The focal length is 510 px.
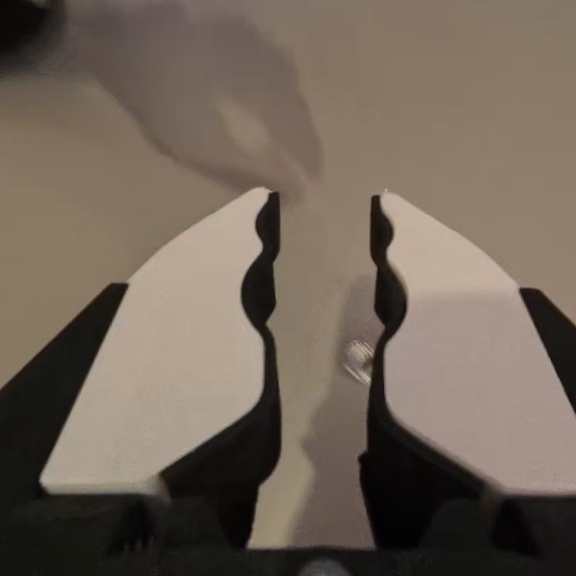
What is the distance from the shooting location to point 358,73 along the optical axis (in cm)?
30.8

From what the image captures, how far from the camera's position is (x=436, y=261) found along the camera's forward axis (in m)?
0.098

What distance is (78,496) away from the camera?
6.6 cm

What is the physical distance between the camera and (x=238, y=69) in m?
0.332

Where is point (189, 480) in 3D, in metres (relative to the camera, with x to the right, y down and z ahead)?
(-0.012, 0.023, 0.068)

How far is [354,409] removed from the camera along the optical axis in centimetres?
24.1

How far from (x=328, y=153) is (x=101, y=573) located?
265 mm

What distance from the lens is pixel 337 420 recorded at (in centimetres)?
24.2

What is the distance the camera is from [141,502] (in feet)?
0.214

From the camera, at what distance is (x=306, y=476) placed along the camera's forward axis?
0.237 meters

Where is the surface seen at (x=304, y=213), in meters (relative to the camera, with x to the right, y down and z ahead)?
(0.010, -0.042, 0.283)

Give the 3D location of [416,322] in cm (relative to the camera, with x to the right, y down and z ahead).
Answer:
(2.2, 0.5, 8.5)

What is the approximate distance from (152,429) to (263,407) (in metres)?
0.015

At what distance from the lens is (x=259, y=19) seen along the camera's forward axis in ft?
1.127
